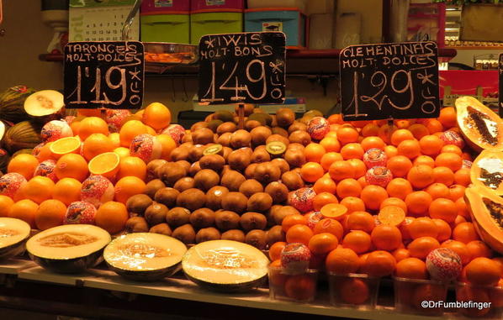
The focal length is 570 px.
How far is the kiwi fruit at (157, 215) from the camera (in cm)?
208.4
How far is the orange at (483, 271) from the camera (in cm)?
155.2
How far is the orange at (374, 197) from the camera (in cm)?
191.2
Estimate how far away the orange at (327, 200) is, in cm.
194.5
